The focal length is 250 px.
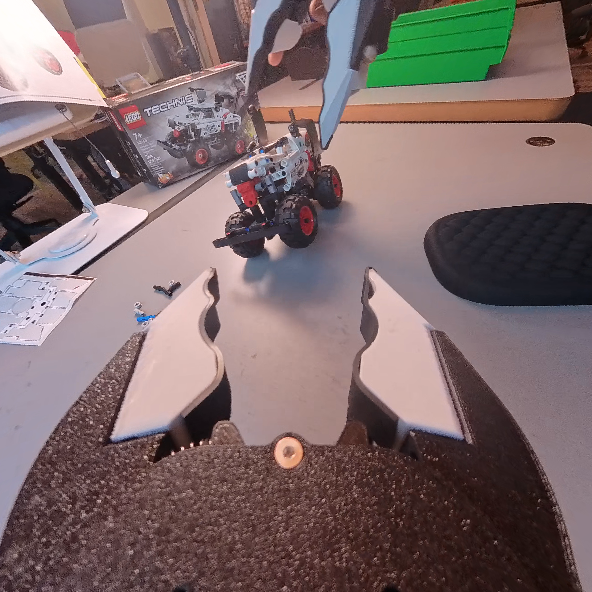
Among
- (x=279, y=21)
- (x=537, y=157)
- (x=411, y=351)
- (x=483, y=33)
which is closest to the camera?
(x=411, y=351)

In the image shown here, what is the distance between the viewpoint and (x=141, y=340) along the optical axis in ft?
0.28

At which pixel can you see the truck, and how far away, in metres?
(275, 195), 0.261 metres

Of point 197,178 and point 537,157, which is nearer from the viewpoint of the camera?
point 537,157

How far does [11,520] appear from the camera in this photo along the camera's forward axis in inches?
6.75

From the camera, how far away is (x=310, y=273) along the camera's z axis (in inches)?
11.33

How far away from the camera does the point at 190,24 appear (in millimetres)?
3604

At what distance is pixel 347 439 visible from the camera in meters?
0.06

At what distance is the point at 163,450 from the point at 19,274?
516 mm

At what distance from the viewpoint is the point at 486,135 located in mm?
426

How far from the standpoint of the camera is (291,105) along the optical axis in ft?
2.05

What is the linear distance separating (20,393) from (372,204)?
0.46 m

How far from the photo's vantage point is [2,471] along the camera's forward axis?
20.0cm

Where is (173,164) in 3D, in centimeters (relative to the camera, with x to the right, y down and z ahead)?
(-24.6, -26.3, 49.8)

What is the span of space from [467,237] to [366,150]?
30.7 centimetres

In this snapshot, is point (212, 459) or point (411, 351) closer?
point (212, 459)

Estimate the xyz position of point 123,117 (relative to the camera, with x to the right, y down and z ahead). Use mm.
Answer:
(-294, -304, 423)

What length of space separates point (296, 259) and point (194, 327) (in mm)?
226
